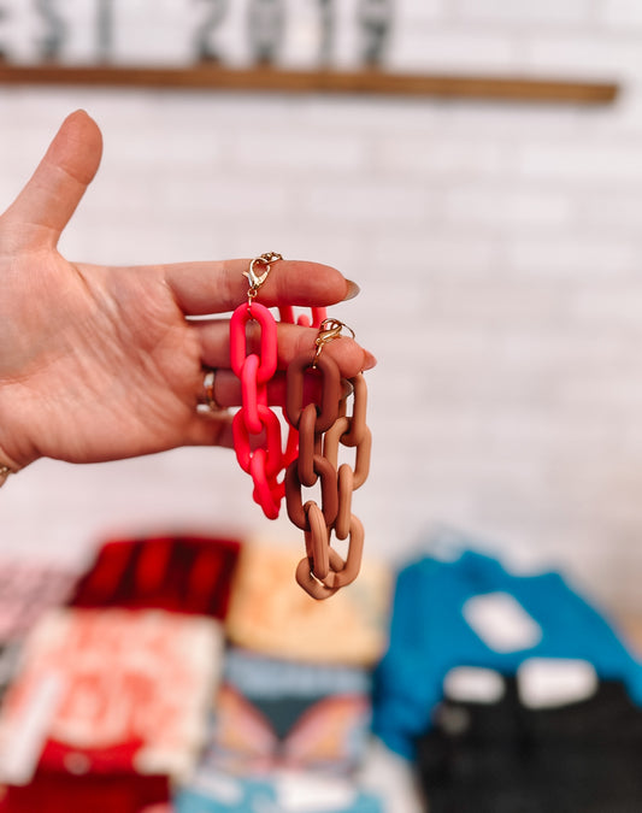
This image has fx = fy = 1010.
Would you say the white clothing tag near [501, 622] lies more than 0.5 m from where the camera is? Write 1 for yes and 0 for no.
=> 1
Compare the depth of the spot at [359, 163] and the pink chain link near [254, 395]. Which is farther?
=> The spot at [359, 163].
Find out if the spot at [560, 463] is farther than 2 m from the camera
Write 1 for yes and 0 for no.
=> 0
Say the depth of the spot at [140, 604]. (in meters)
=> 0.864 m.
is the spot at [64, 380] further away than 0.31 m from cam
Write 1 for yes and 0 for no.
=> 1
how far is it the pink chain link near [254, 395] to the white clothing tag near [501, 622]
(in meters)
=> 0.528 m.
